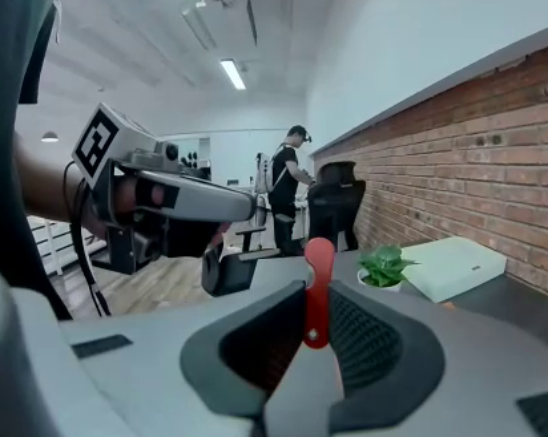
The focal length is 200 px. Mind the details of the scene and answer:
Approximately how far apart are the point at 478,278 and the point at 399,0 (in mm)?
1233

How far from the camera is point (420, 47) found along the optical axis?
48.1 centimetres

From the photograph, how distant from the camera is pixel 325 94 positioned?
2.286m

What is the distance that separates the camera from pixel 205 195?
170mm

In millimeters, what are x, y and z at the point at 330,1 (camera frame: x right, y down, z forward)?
(541, -2490, 1444)

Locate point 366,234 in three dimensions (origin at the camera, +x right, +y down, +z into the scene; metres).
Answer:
(0.821, 0.165, 1.699)

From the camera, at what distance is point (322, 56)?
2244 millimetres

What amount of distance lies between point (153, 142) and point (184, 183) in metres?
0.094

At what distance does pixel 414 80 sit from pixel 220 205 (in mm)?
935

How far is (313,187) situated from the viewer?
1259 millimetres

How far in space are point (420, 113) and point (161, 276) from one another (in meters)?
2.807

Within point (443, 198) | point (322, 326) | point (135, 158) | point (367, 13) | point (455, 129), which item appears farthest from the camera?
point (367, 13)

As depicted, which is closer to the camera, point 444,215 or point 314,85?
point 444,215

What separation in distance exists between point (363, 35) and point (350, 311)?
5.392ft

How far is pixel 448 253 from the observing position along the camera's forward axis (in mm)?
530

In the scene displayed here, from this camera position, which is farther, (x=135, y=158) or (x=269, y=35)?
(x=269, y=35)

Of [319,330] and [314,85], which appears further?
[314,85]

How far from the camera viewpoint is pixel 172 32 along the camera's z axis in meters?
2.241

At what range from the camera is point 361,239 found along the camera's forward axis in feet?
6.115

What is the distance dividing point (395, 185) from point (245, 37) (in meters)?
2.520

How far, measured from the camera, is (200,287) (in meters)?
2.040

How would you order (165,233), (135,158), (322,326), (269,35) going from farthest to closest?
1. (269,35)
2. (165,233)
3. (135,158)
4. (322,326)

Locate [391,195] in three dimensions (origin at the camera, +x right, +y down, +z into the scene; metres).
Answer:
(0.772, -0.130, 1.176)
